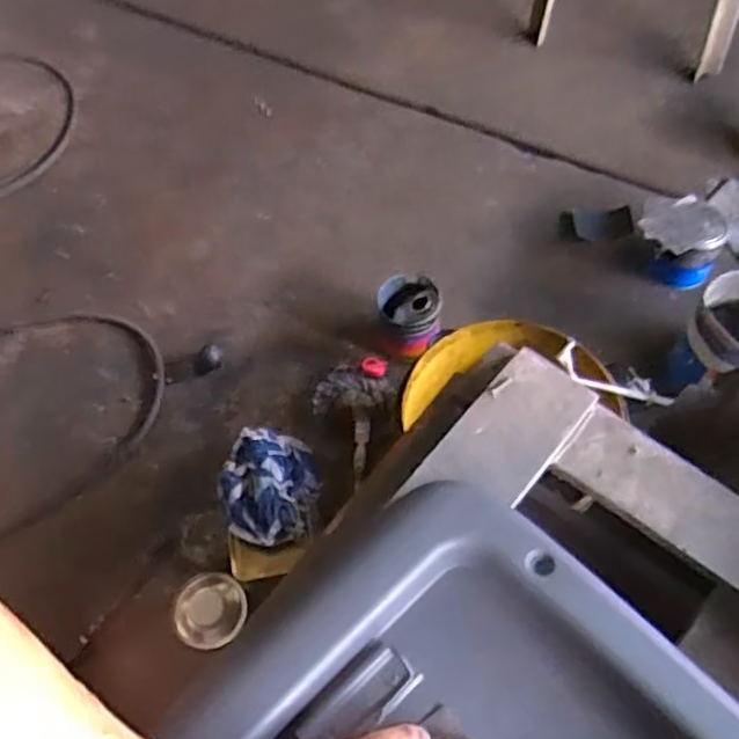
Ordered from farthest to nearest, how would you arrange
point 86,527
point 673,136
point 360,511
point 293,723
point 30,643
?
point 673,136
point 86,527
point 360,511
point 293,723
point 30,643

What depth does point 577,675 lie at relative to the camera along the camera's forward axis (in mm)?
410

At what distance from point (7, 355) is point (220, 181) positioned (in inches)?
20.08

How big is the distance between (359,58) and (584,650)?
5.380 feet

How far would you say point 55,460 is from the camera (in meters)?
1.276

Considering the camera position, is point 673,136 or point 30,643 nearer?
point 30,643

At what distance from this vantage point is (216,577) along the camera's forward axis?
987 mm

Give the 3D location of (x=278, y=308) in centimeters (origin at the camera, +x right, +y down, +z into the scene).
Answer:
(-15.9, -10.7, 129.1)

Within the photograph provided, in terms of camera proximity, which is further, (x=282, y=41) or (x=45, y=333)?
(x=282, y=41)

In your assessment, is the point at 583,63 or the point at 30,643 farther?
the point at 583,63

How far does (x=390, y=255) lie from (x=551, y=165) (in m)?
0.377

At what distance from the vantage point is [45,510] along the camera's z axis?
126.4cm

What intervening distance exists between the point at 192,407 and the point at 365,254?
0.403 meters

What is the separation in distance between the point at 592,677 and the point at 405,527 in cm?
13.2

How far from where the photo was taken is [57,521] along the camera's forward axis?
1263 mm

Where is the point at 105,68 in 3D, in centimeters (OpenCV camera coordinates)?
(-58.6, -66.9, 163.9)

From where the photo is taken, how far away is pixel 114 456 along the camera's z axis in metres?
1.237

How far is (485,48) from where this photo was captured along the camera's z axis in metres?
1.655

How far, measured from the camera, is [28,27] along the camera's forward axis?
1692mm

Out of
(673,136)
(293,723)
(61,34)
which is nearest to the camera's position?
(293,723)

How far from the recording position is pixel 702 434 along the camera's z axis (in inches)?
24.82

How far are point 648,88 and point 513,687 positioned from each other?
1.398 m

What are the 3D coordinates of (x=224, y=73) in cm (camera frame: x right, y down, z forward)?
(-31.0, -63.0, 157.0)
